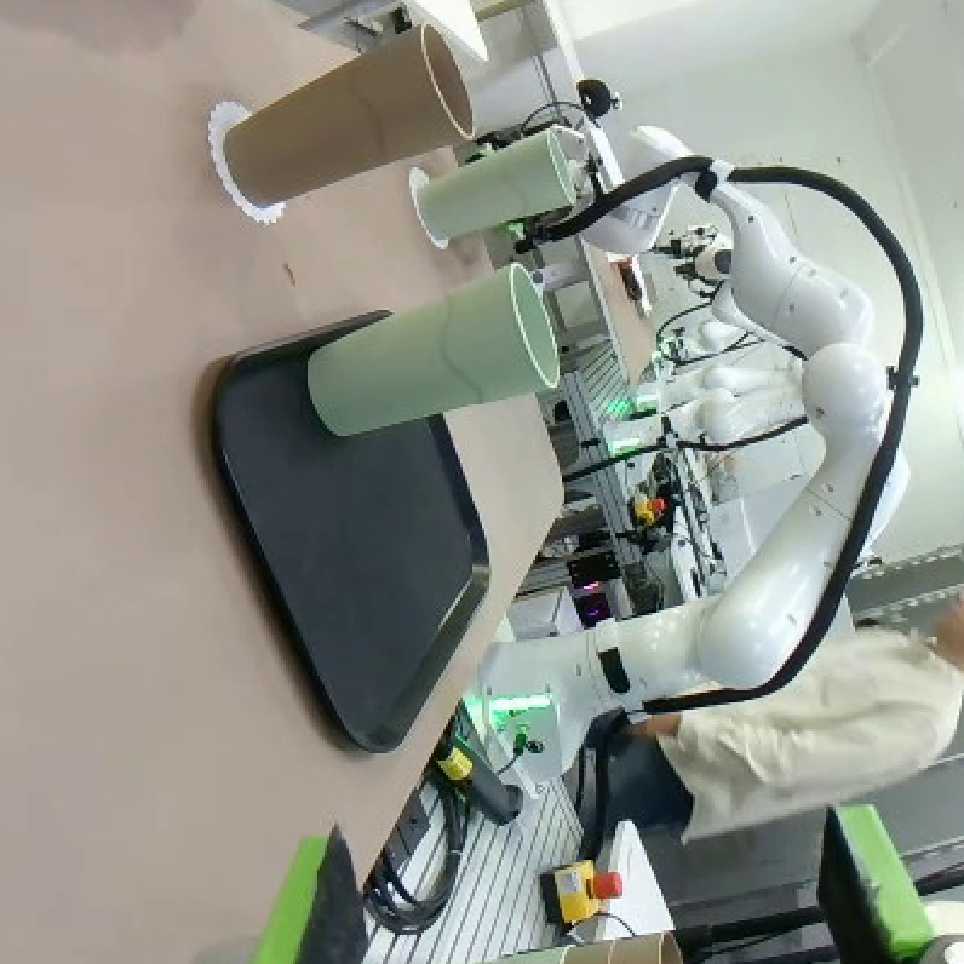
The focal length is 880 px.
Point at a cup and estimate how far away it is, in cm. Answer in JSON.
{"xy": [466, 349], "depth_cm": 53.6}
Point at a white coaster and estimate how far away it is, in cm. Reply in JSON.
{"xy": [228, 115], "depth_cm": 53.3}
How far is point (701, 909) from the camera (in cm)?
378.5
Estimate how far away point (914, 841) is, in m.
3.571
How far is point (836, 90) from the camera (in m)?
4.898
